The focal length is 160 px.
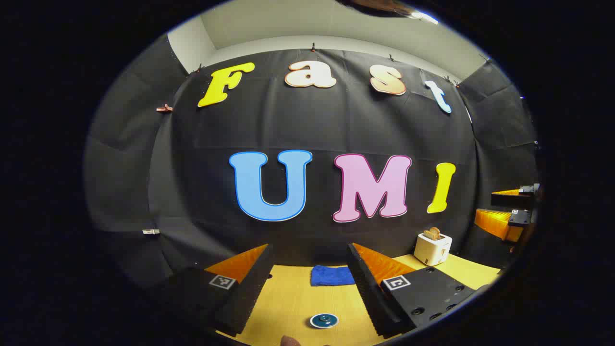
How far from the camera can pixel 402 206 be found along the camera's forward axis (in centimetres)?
63.8

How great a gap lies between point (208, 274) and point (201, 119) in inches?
30.88

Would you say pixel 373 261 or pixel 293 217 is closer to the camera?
pixel 373 261

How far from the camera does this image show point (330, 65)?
0.604 metres

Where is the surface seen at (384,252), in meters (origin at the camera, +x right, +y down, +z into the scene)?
(0.392, 0.463, 0.677)

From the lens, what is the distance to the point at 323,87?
0.600 m

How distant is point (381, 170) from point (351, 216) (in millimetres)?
260

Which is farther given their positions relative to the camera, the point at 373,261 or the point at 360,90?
the point at 360,90

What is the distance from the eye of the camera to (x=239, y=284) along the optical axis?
6.4 cm

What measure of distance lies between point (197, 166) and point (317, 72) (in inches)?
30.19

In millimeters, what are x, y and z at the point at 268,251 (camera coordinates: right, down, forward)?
(-41, 81, 130)

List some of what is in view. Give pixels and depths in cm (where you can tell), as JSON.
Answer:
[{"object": "white toaster", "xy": [432, 248], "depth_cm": 50.4}, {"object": "folded blue cloth", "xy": [332, 275], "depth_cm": 60.0}, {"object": "wooden table", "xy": [288, 302]}]

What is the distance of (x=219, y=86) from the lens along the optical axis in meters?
0.570

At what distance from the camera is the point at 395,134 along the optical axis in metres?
0.613

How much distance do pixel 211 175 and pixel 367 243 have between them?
0.806 meters

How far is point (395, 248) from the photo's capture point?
677 mm

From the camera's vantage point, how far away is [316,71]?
60.5 cm
